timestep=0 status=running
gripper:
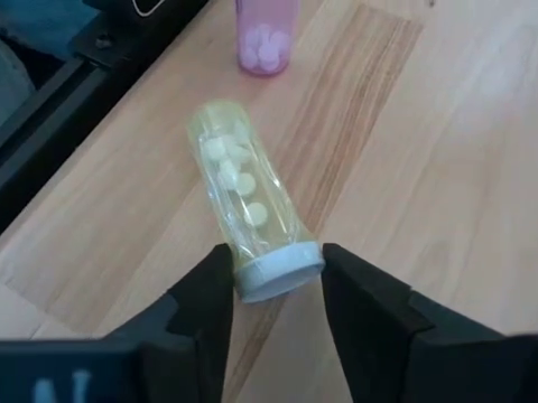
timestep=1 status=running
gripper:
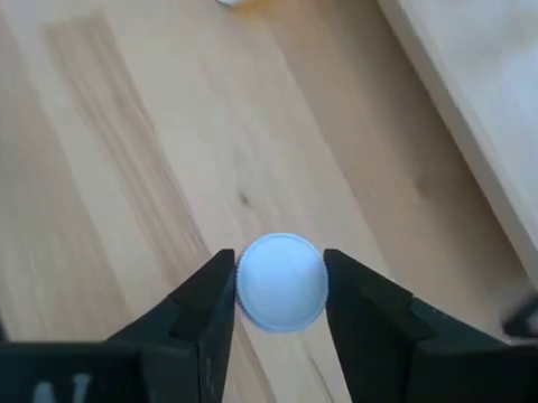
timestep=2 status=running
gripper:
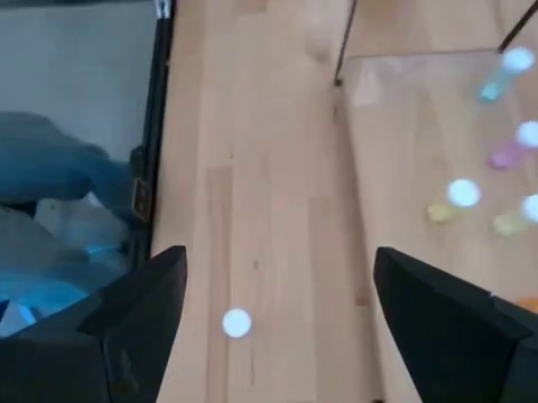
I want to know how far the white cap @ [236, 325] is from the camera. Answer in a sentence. The depth is 38.5 centimeters.
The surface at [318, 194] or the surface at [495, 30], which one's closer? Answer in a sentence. I'd say the surface at [318, 194].
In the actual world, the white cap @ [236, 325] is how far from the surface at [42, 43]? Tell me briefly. Approximately 146.3 centimeters.
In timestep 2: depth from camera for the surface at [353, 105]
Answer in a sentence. I'd estimate 45.0 centimeters.
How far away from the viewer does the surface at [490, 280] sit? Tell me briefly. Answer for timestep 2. Somewhere near 37.7 centimeters.
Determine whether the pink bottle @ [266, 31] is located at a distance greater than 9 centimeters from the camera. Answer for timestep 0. yes
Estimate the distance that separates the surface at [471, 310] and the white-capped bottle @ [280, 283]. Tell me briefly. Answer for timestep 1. Somewhere around 19.1 centimeters.
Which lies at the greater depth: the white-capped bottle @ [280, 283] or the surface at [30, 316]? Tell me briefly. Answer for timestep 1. The surface at [30, 316], by depth.
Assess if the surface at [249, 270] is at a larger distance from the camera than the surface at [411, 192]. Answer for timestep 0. no
